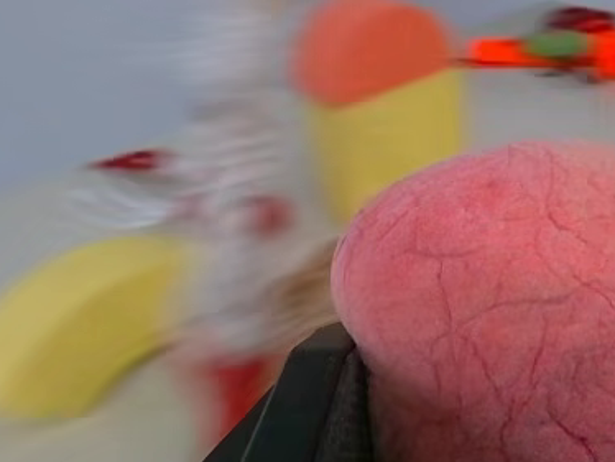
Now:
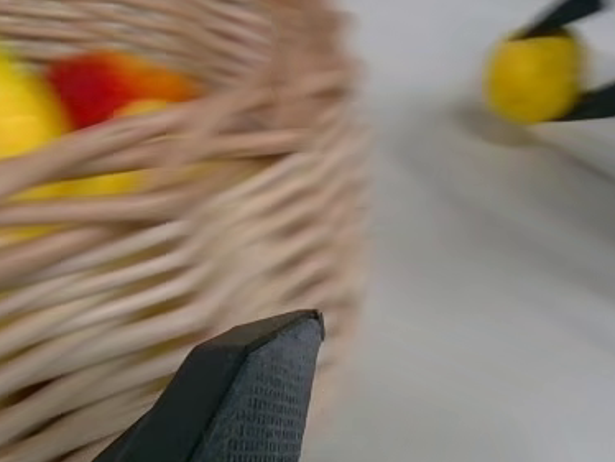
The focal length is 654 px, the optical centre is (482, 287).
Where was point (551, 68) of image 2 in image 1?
out of view
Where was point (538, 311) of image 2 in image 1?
out of view
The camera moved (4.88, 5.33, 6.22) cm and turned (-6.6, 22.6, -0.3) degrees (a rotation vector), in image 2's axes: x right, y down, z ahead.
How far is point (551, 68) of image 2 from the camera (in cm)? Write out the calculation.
Same point in image 1: out of view, so can't triangulate
Depth ≈ 31.9 cm
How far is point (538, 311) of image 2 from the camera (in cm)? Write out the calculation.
Same point in image 1: out of view, so can't triangulate
Depth ≈ 25.0 cm
